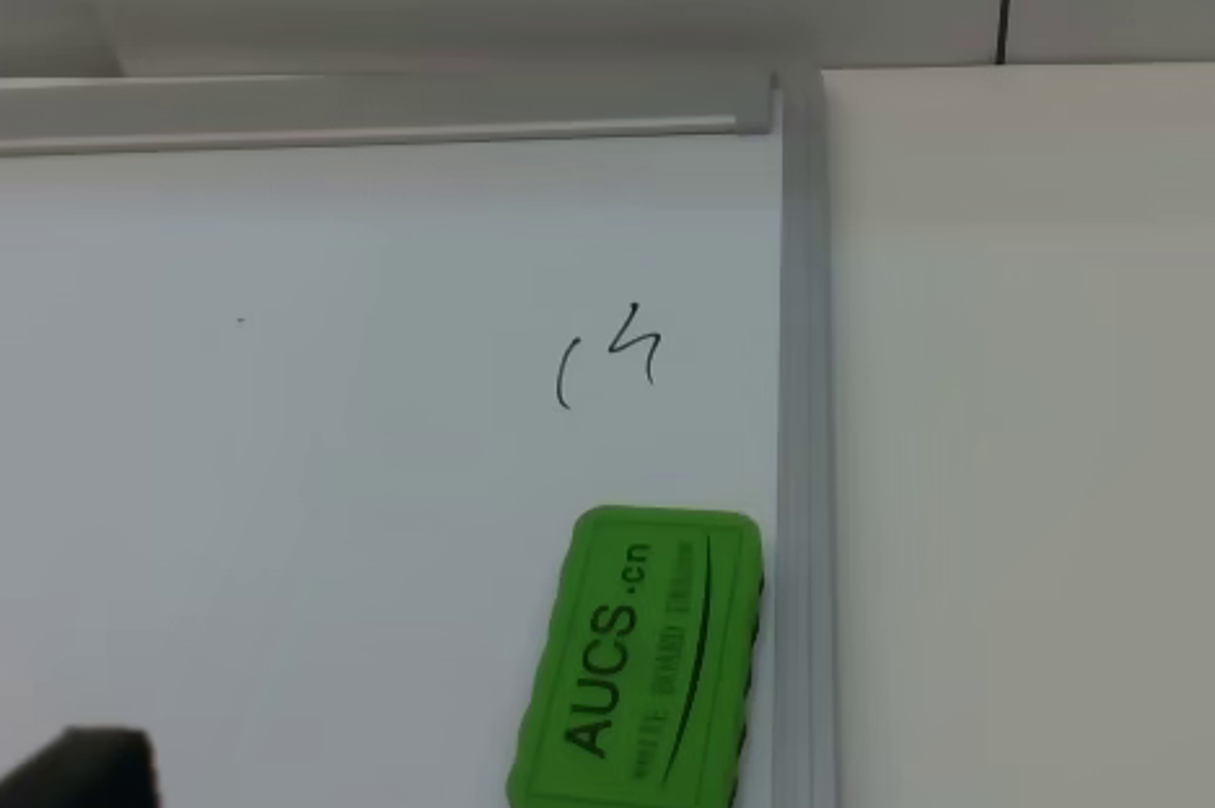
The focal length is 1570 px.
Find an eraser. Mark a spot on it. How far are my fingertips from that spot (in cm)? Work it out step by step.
Where the fingertips would meet: pixel (693, 788), depth ≈ 12.0 cm
Eraser: pixel (638, 687), depth ≈ 41.9 cm
Ahead = object depth - fingertip depth = 41.9 - 12.0 = 29.9 cm
Right of the fingertips ≈ -0.9 cm
Down from the fingertips ≈ 4.8 cm
Distance = √(ahead² + right² + down²) = √(29.9² + (-0.9)² + 4.8²) = 30.3 cm
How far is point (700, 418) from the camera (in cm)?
52.7
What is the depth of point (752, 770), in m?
0.419
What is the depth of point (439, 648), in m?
0.466
